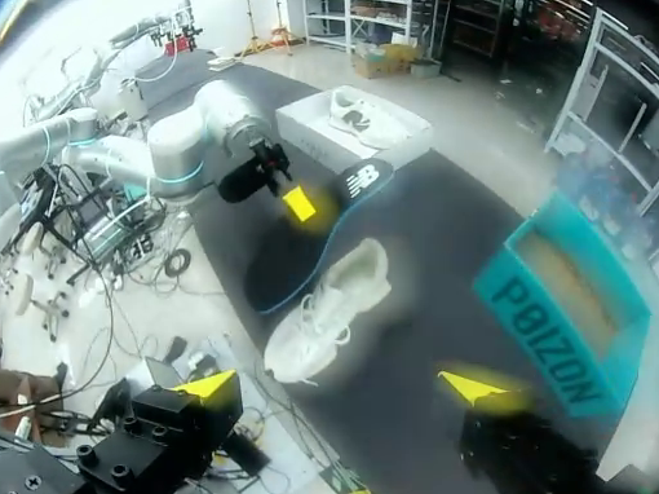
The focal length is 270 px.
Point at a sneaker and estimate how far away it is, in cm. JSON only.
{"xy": [322, 311], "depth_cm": 40.7}
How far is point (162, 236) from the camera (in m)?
1.58
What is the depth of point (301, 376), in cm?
42.2
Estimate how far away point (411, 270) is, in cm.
54.9
